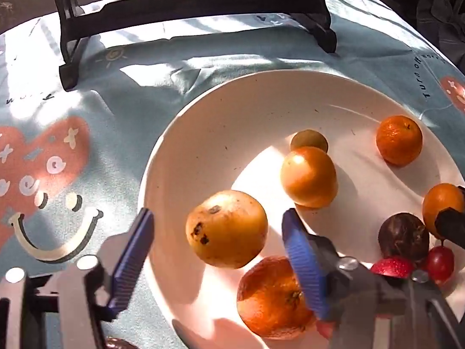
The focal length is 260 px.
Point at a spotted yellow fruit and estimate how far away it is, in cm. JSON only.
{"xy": [225, 229], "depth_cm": 10.7}
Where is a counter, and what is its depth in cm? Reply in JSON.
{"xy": [140, 87], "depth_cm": 24.6}
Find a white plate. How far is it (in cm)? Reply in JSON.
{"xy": [216, 112], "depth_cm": 20.4}
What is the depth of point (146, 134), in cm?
21.3
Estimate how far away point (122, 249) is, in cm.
8.3
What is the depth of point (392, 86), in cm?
26.9
